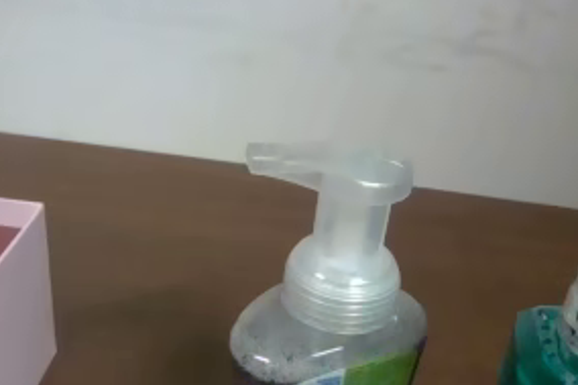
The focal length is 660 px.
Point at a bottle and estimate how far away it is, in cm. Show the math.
Pixel: (326, 337)
Edges: (230, 338), (421, 345)
Apparent size = √((421 - 230)² + (345 - 338)²) = 191 px
Physical size ≈ 7.3 cm
Distance = focal length × physical size / apparent size = 660 × 7.3 / 191 = 25.2 cm
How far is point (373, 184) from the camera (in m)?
0.210
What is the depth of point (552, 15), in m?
0.544
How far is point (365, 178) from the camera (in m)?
0.211
